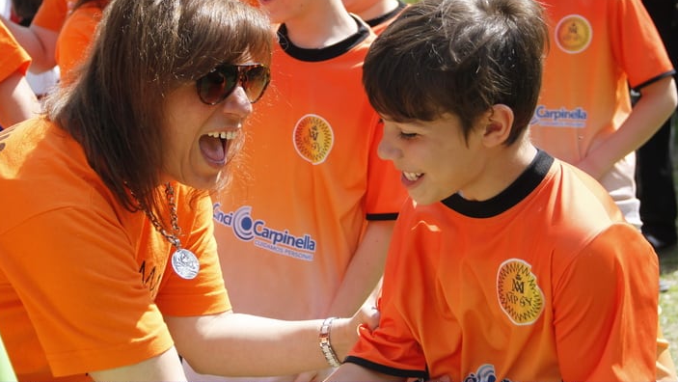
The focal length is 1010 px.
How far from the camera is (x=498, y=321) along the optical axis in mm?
2139

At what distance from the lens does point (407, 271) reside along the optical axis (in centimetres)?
224

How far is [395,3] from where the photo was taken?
3.70 meters

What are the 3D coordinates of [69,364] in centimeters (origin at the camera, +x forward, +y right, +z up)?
(205, -55, -35)

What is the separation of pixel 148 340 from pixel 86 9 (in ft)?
5.37

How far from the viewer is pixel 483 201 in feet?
7.10

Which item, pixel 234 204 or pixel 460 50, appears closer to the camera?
pixel 460 50

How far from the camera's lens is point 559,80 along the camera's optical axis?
398 cm

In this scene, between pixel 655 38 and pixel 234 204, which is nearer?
pixel 234 204

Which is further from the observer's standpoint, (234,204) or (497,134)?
(234,204)

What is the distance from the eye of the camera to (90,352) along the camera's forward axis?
2.04 metres

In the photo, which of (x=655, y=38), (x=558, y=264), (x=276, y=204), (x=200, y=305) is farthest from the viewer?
(x=655, y=38)

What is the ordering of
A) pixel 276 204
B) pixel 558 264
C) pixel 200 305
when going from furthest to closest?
pixel 276 204
pixel 200 305
pixel 558 264

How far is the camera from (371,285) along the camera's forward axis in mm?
2969

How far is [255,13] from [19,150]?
0.59 m

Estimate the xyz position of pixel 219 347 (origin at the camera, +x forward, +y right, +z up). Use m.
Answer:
(2.60, -0.31, -0.40)

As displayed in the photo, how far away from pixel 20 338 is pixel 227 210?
1.09 m

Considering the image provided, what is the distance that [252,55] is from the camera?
7.35ft

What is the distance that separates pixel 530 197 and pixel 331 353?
746 millimetres

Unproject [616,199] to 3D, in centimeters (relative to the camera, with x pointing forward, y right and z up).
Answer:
(390, 106, -3)

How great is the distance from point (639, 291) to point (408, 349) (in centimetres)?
52

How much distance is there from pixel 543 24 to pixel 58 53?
191 cm

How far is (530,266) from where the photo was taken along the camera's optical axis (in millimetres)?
2062
